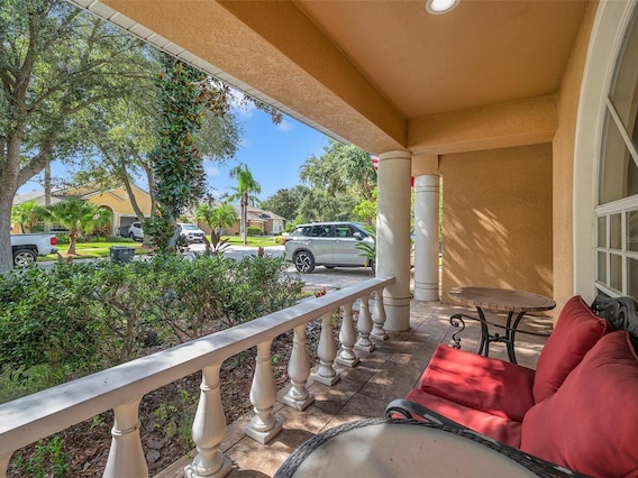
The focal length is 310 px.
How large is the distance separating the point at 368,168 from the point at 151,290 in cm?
1169

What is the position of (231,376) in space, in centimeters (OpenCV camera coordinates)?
(-80, 125, 277)

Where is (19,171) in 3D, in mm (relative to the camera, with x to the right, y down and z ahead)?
(-6514, -1476, 6361)

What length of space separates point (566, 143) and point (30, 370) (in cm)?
415

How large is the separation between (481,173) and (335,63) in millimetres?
3579

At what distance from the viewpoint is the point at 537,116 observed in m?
2.84

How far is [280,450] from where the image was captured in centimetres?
159

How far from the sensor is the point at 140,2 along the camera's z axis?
1.22m

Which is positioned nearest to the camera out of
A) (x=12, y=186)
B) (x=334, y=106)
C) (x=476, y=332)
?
(x=334, y=106)

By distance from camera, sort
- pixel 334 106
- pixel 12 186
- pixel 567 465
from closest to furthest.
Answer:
pixel 567 465 → pixel 334 106 → pixel 12 186

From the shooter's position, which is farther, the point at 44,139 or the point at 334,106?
the point at 44,139

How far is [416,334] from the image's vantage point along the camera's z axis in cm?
350

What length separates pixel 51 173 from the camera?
34.5 feet

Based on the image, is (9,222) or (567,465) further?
(9,222)

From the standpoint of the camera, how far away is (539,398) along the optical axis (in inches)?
57.6

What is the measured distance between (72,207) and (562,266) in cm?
1167

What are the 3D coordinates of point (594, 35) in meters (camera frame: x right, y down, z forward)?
(1.42, -1.05, 1.67)

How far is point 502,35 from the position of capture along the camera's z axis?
78.1 inches

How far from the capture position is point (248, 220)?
3133cm

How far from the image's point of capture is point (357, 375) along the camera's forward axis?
8.11ft

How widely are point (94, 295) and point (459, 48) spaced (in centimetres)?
311

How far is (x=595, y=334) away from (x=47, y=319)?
9.76 feet

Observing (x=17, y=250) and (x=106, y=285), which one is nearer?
(x=106, y=285)
